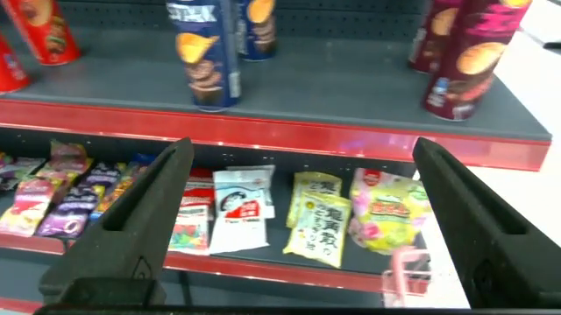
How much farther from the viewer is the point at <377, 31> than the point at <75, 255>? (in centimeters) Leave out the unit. 51
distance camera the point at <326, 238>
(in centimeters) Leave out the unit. 70
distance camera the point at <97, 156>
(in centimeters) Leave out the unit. 91
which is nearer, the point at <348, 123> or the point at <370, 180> point at <348, 123>
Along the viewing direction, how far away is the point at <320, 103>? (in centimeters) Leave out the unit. 41
